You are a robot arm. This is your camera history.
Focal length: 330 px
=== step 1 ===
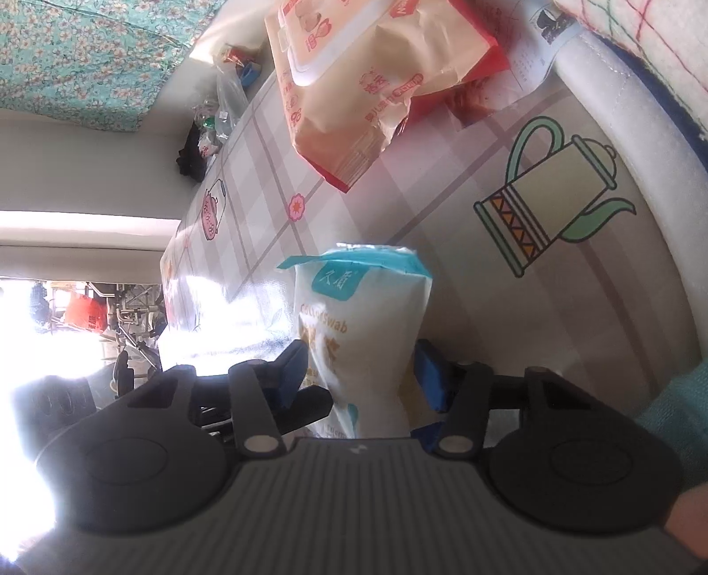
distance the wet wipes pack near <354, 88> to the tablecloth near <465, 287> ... 10.6 centimetres
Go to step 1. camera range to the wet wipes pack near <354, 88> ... 13.9 centimetres
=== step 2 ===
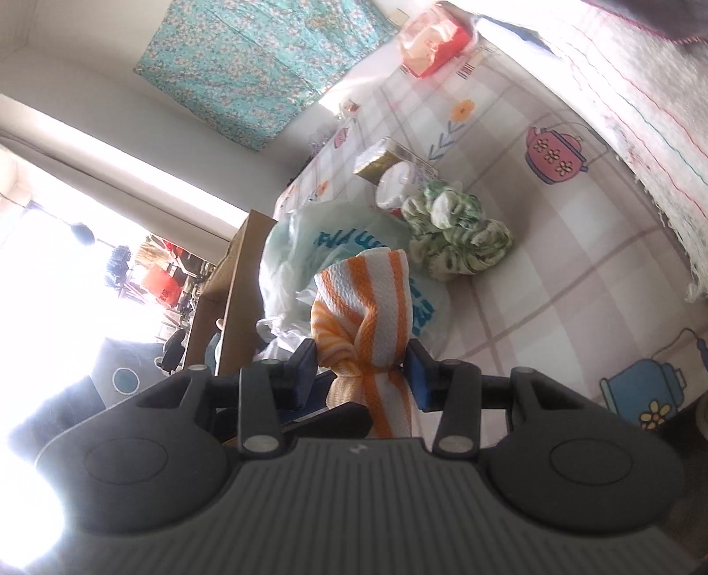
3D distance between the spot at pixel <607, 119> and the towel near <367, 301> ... 21.1 centimetres
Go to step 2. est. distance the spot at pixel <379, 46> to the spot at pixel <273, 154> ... 107.7 centimetres
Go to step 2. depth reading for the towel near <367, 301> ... 12.4 centimetres
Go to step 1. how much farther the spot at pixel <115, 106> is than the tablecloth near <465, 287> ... 110.0 centimetres
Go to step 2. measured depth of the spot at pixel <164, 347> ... 208.0 centimetres
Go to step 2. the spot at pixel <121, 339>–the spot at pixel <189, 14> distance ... 253.9 centimetres
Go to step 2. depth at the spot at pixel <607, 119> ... 16.3 centimetres
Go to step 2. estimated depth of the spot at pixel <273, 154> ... 225.2 centimetres
